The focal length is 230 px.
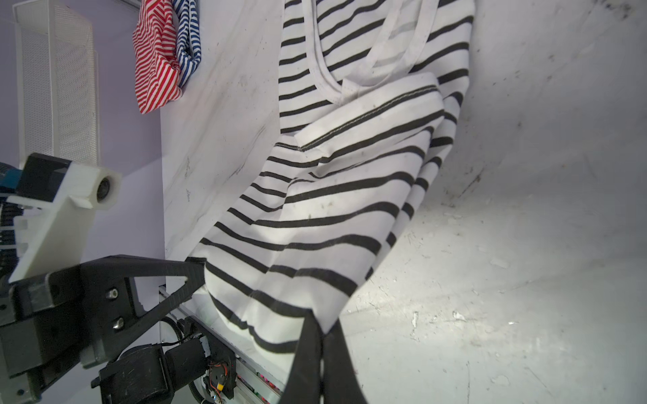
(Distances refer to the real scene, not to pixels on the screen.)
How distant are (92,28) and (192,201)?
0.37 meters

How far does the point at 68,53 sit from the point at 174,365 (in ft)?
1.79

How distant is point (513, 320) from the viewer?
0.14 meters

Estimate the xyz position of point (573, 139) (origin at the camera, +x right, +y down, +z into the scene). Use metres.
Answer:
(0.142, -0.030, 0.127)

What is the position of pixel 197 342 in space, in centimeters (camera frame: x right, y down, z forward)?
(-22.0, 24.7, 40.9)

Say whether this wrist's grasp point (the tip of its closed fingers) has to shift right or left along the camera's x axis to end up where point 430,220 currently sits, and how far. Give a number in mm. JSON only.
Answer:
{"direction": "right", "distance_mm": 86}

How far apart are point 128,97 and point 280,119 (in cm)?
56.4

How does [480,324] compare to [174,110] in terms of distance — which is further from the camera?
[174,110]

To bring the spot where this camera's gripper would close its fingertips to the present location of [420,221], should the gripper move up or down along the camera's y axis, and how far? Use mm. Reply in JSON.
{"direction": "up", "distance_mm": 32}

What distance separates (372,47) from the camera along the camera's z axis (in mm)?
193

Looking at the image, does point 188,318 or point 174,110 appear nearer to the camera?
point 188,318

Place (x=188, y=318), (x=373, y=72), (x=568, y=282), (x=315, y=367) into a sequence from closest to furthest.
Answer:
1. (x=315, y=367)
2. (x=568, y=282)
3. (x=373, y=72)
4. (x=188, y=318)

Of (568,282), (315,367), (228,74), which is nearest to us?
(315,367)

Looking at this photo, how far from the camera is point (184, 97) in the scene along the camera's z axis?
0.49 meters

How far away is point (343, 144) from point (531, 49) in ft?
0.41

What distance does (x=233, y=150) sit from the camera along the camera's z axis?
1.193 feet

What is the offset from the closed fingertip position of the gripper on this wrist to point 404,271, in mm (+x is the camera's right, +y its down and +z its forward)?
(71, 9, 95)

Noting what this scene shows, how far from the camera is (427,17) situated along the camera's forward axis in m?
0.17

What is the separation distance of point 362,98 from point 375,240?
10.3 centimetres

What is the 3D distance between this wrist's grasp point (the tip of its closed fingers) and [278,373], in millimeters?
273

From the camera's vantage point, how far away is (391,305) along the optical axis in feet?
0.65

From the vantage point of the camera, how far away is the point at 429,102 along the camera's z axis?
14.0cm

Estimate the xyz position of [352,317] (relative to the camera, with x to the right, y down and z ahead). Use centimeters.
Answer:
(3.2, 11.2, 22.3)

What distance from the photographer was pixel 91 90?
443mm

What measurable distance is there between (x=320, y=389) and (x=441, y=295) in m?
0.14

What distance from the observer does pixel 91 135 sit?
1.457 feet

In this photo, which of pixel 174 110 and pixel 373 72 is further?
pixel 174 110
